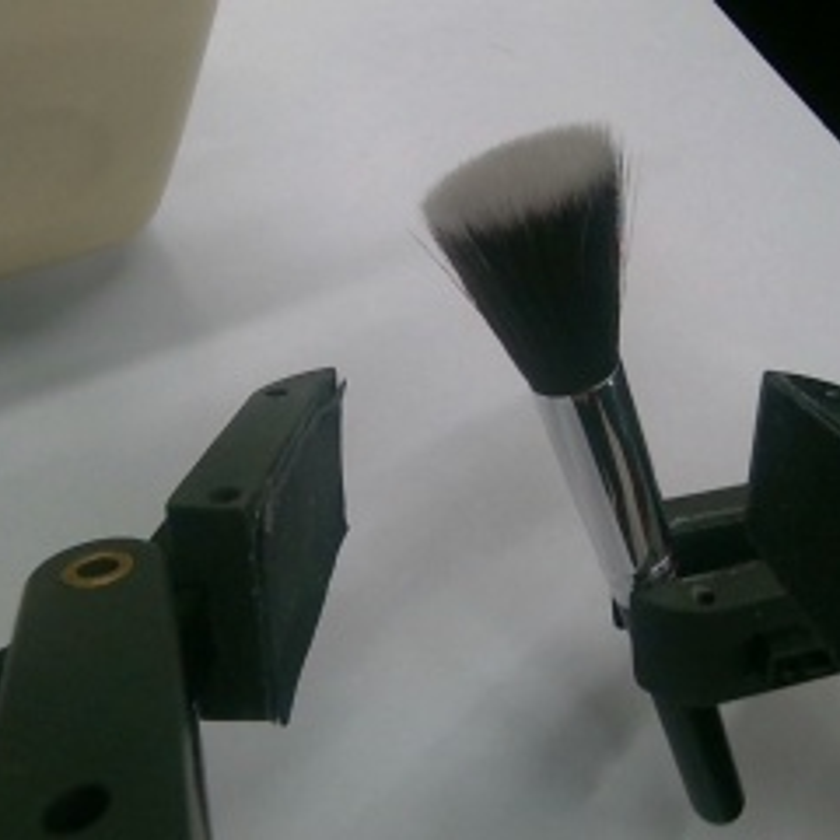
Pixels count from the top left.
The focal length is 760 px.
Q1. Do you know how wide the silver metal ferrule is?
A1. around 1.2 cm

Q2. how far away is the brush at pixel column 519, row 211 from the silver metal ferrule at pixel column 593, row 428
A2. around 3.4 cm

